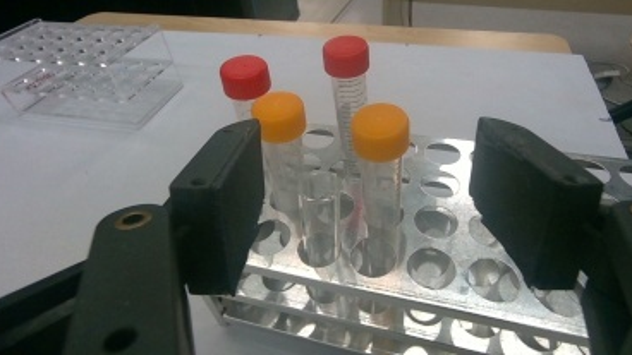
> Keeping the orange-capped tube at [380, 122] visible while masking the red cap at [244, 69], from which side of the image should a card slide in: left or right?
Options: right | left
left
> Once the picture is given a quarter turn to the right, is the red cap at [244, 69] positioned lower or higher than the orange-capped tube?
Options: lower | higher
higher
